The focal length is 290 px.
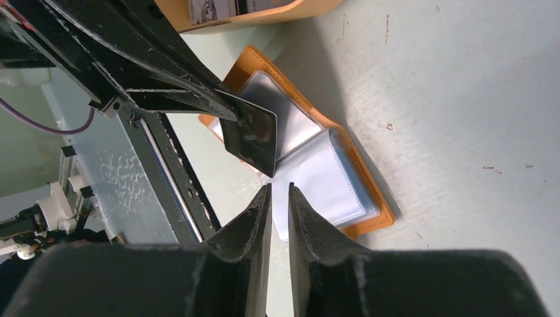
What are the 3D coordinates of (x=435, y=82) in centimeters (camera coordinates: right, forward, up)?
(8.4, 15.5, 4.2)

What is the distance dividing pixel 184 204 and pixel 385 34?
338 mm

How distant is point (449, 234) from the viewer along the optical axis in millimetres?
173

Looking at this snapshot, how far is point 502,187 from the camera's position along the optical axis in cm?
14.8

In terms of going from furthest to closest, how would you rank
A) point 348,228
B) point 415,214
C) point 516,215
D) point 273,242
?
1. point 273,242
2. point 348,228
3. point 415,214
4. point 516,215

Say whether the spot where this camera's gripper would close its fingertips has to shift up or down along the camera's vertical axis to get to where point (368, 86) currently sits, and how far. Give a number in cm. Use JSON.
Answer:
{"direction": "up", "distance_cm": 6.3}

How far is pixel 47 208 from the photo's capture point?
0.89m

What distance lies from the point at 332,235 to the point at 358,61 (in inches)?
5.26

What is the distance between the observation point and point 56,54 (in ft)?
0.54

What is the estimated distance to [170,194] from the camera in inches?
16.41

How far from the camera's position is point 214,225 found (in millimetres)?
364

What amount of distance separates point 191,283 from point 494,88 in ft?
0.54

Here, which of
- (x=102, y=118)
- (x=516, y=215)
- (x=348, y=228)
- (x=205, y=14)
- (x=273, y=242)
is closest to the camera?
(x=516, y=215)

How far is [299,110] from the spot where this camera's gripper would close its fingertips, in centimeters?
6.9

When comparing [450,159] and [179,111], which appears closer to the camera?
[450,159]

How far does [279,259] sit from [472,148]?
0.21 metres

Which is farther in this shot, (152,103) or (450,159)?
(152,103)

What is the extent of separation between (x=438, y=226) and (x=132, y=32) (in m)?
0.22

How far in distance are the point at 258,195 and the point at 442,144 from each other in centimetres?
11.1

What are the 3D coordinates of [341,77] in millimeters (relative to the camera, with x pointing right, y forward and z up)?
(40, 192, 55)

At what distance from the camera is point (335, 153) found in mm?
194

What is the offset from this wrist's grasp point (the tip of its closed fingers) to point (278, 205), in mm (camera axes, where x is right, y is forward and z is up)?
(-2, 98, -24)

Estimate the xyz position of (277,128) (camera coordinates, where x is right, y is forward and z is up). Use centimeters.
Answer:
(-0.4, 19.5, 2.1)

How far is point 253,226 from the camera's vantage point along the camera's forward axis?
0.09 meters

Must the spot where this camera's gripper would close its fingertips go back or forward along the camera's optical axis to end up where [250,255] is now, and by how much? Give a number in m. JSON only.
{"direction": "back", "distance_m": 0.087}

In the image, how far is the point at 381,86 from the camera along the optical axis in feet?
0.58
